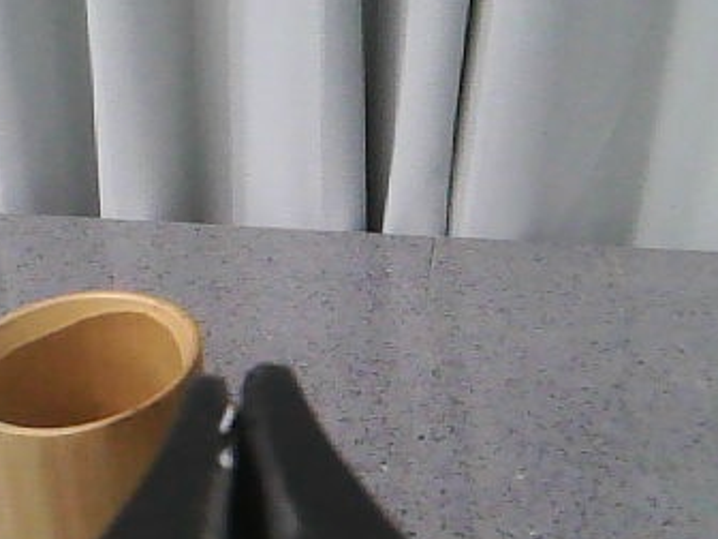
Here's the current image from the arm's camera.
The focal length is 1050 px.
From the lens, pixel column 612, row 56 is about 66.3 cm away.
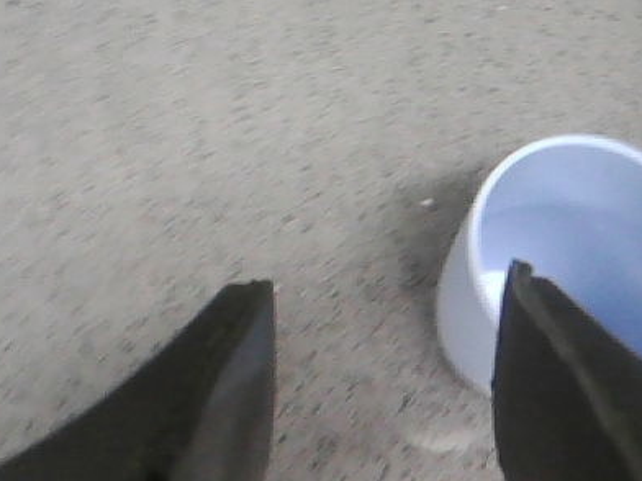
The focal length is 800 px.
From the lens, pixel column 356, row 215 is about 34.5 cm away.
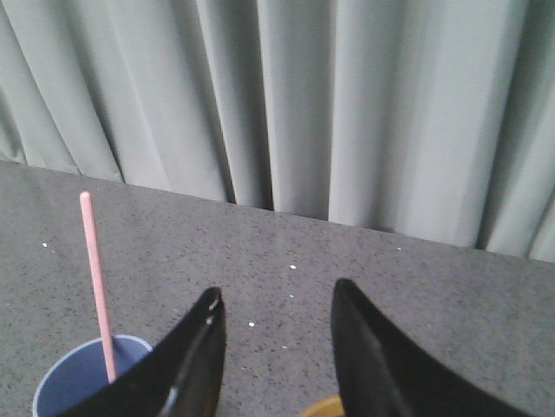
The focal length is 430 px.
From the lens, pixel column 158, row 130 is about 62.4 cm away.
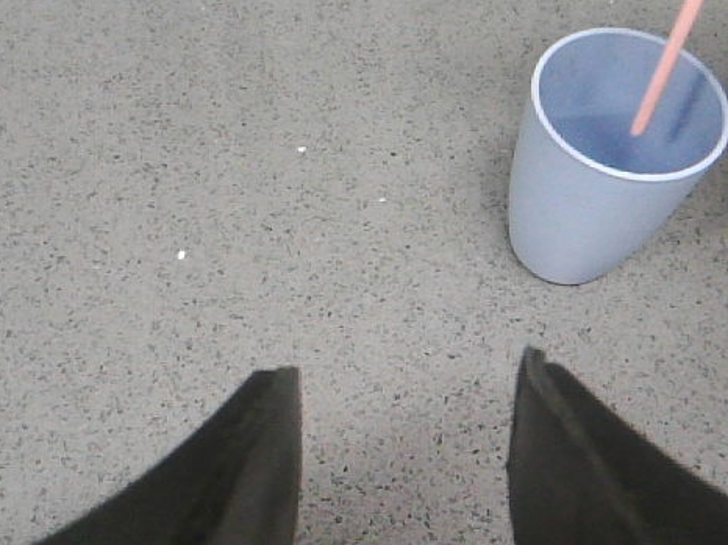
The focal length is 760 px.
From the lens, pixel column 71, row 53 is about 43.2 cm away.
